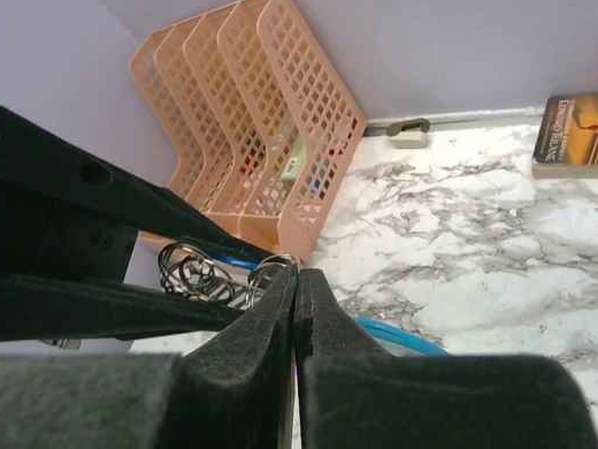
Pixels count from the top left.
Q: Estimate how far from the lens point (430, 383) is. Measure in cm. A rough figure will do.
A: 3 centimeters
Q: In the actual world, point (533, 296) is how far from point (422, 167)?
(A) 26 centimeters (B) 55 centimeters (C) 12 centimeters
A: A
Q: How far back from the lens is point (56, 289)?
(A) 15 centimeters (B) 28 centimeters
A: A
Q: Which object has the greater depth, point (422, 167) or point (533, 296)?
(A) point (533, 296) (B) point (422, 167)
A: B
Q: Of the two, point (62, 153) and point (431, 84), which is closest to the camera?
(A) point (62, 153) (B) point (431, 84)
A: A
